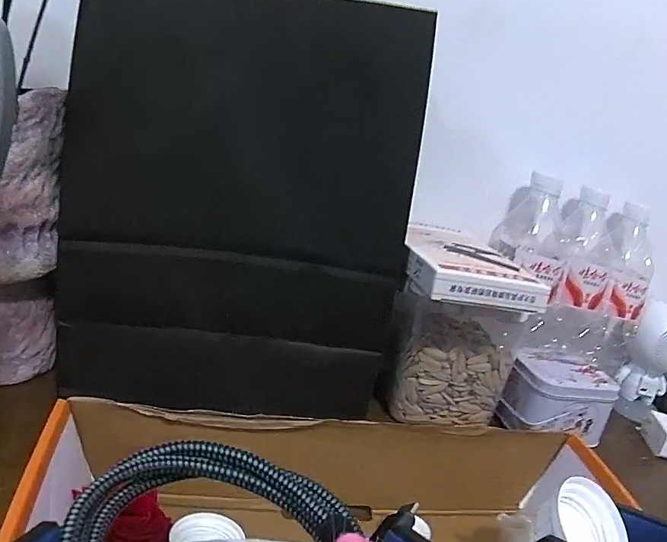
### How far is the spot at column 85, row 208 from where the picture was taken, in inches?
15.3 inches

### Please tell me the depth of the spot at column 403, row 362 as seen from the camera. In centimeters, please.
46.1 centimeters

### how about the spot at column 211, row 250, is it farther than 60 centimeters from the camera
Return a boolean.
false

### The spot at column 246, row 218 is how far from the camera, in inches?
16.2 inches

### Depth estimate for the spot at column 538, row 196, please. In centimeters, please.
53.3 centimeters

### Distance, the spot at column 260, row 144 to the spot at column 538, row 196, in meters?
0.287 meters

